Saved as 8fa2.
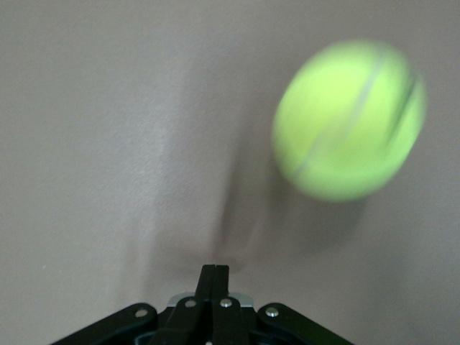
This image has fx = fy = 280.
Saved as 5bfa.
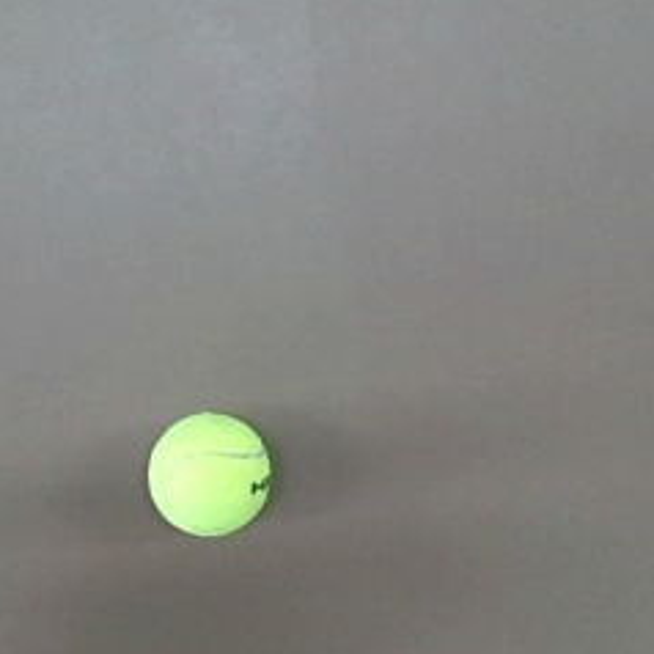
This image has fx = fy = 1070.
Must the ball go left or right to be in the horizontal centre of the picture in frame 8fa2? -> left
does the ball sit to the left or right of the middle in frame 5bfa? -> left
